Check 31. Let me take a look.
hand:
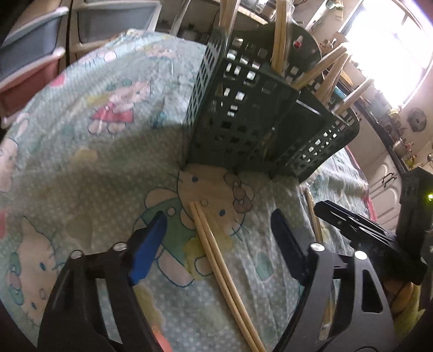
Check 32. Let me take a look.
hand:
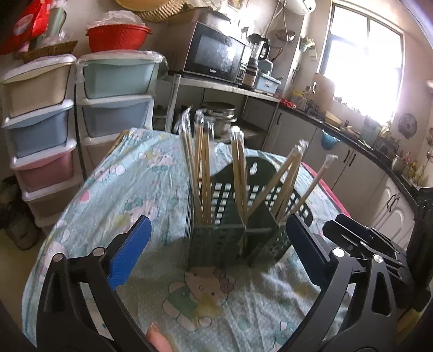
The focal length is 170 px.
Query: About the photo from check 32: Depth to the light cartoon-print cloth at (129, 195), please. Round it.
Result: Approximately 31 cm.
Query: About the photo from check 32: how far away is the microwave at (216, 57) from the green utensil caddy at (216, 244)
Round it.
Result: Straight line: 84 cm.
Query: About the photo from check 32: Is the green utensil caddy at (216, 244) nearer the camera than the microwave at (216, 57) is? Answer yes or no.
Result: Yes.
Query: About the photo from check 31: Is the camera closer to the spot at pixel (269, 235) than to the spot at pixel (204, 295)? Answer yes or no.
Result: No.
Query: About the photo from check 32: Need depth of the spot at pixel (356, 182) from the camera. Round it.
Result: 111 cm from the camera.
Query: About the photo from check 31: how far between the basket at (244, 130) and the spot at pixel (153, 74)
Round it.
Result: I get 20 cm.
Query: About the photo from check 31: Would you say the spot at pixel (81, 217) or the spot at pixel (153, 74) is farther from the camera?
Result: Probably the spot at pixel (153, 74).
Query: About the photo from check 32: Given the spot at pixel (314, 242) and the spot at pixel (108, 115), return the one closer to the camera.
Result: the spot at pixel (314, 242)
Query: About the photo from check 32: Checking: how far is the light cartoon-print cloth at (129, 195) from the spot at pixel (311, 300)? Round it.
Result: Looks like 41 cm.
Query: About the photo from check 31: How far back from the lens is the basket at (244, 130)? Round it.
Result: 13 cm from the camera.
